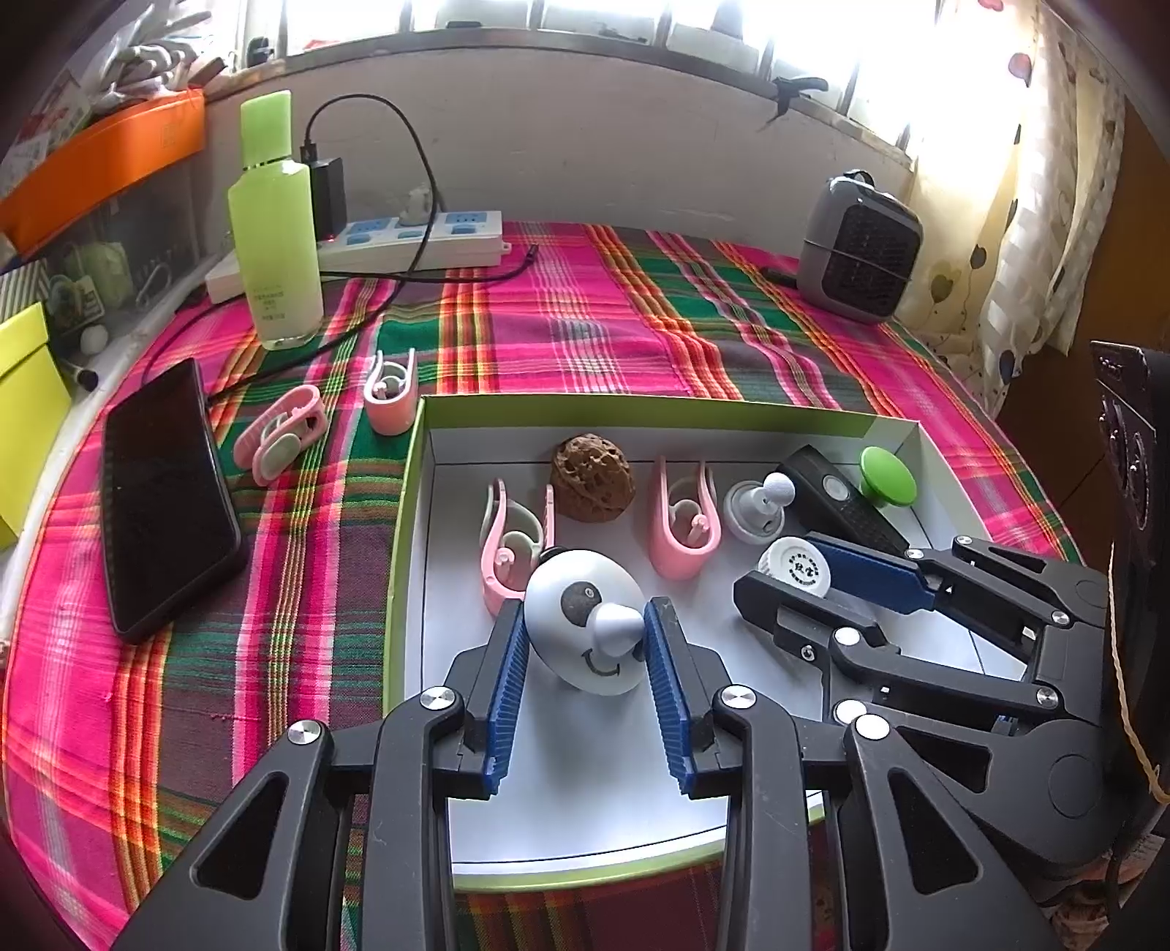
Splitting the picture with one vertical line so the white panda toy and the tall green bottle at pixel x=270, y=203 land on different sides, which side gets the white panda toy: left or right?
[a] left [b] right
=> [b] right
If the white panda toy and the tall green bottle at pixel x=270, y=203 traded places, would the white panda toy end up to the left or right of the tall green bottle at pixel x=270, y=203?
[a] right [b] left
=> [b] left
